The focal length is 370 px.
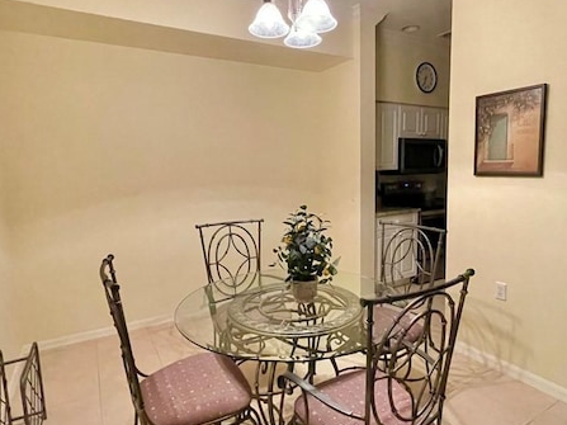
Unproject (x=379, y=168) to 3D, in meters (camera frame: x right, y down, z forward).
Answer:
(1.04, -0.47, 3.93)

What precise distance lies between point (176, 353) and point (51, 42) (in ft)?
8.01

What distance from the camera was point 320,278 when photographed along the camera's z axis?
6.50ft

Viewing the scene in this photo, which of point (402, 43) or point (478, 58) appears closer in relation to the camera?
point (478, 58)

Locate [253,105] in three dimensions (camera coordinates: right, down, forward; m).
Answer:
(-0.28, -1.01, 3.55)

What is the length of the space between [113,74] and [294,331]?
8.27ft

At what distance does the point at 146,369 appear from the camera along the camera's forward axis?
2.60m

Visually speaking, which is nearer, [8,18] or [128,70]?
[8,18]

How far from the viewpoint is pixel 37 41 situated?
273 centimetres

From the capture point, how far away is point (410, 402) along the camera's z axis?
4.71 feet

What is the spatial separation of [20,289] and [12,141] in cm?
107

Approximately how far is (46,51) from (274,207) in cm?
221

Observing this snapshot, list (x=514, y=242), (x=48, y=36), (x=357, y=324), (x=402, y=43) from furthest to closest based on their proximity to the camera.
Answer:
1. (x=402, y=43)
2. (x=48, y=36)
3. (x=514, y=242)
4. (x=357, y=324)

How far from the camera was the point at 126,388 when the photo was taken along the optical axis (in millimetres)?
2377

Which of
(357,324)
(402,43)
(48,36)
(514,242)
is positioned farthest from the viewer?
(402,43)

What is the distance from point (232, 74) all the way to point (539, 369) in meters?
3.23

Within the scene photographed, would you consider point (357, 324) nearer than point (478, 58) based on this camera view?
Yes

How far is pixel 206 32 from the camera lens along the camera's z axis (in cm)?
277

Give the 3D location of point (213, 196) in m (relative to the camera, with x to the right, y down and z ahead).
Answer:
(-0.63, -0.15, 3.47)

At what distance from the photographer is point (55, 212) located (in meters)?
2.90

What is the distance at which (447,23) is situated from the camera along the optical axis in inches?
141

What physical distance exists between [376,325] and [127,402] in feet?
5.00

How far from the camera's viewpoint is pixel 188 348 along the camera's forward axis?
286 centimetres
